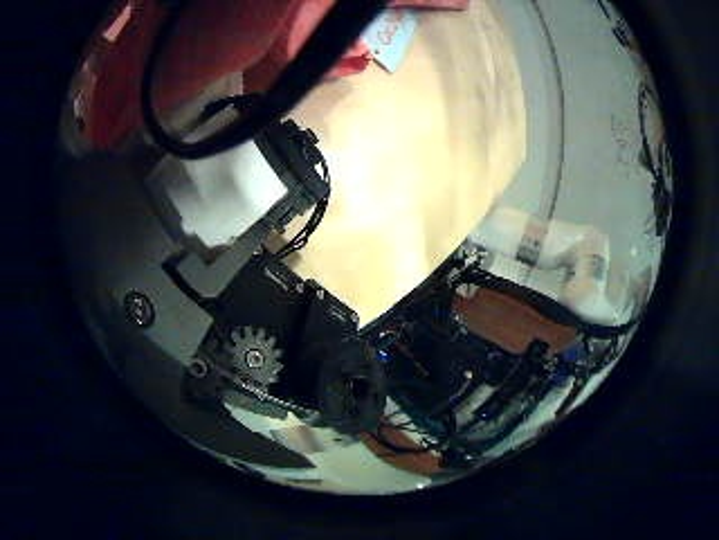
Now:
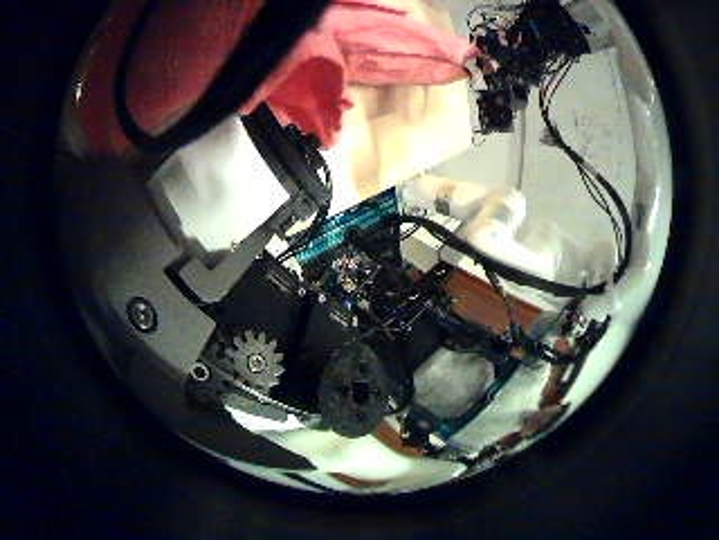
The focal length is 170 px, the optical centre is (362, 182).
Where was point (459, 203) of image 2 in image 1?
[550, 253]
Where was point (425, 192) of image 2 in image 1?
[505, 234]
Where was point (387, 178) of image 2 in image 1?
[465, 229]
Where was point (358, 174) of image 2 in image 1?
[435, 238]
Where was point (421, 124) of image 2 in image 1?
[500, 138]
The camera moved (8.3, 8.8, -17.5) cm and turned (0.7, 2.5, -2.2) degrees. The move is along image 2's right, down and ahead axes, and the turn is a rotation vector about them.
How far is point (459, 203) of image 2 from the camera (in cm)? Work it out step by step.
In image 1: (550, 253)
Lens distortion: too large to triangulate
Estimated depth ≈ 35.3 cm
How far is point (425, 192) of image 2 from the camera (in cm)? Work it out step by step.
In image 1: (505, 234)
Lens distortion: too large to triangulate
Estimated depth ≈ 43.3 cm
